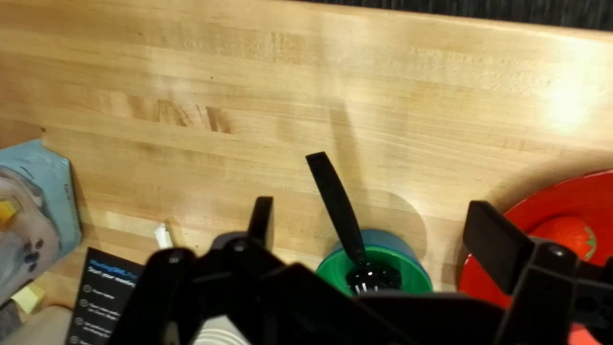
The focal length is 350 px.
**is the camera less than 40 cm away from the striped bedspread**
Not in view.

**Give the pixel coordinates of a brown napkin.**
Can't see any brown napkin.

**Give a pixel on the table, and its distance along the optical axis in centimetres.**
(239, 158), 38.3 cm

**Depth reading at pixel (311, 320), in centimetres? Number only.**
7.8

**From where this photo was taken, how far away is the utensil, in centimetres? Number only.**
29.1

